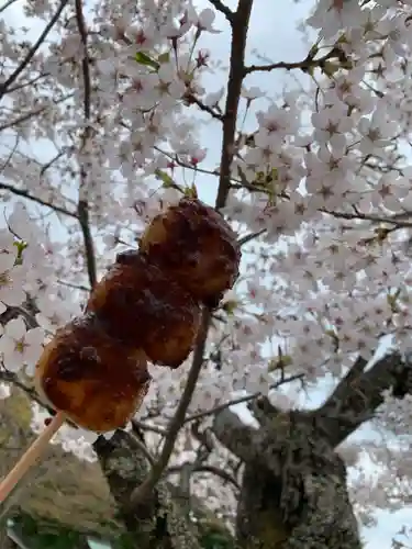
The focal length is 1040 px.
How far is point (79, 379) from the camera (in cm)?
37.6
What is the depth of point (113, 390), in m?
0.38
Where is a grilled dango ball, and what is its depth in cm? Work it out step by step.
Location: (92, 376)
Edges: (52, 340), (134, 413)
Apparent size = sqrt((134 - 52)^2 + (413 - 340)^2) = 110 px
Physical size ≈ 4.0 cm
Depth = focal length * physical size / apparent size = 1040 * 4.0 / 110 = 37.8 cm
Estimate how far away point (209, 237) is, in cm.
38.9
